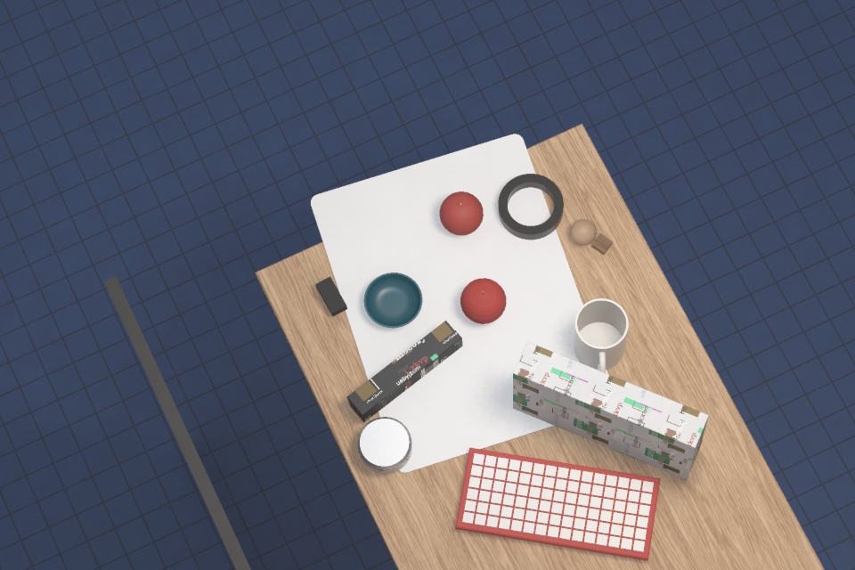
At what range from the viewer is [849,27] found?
4.85 m

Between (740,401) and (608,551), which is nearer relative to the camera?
(608,551)

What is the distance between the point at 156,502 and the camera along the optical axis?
4.57m

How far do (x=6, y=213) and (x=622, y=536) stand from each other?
1599 mm

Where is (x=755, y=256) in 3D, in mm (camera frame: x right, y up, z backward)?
(631, 56, -4697)

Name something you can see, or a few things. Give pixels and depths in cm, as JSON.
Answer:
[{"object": "can", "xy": [385, 445], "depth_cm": 380.4}]

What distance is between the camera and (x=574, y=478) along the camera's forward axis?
12.454ft

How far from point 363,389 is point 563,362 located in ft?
1.12

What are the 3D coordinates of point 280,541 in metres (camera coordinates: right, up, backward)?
(-0.272, -0.476, -4.542)

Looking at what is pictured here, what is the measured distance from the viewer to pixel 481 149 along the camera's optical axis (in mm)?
4002

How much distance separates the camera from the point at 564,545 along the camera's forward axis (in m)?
3.77

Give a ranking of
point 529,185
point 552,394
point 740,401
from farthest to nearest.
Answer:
point 740,401 → point 529,185 → point 552,394

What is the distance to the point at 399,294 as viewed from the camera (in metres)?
3.92

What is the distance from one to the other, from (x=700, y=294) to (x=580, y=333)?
0.84m

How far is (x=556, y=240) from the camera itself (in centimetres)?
394.5

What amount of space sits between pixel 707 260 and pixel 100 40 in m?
1.29

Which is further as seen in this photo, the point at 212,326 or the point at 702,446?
the point at 212,326

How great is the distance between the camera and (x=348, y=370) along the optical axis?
12.751 feet
